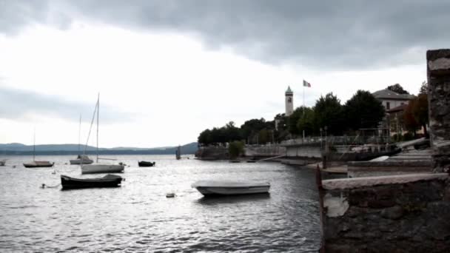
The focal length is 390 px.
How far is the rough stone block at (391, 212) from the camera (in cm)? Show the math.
Endpoints: (380, 214), (403, 209)
Real size ≈ 36.3 cm
Size in the image = √((403 − 380)² + (214 − 209)²) = 24 px
Depth = focal length × real size ÷ size in the image = 390 × 36.3 ÷ 24 = 589.9 cm
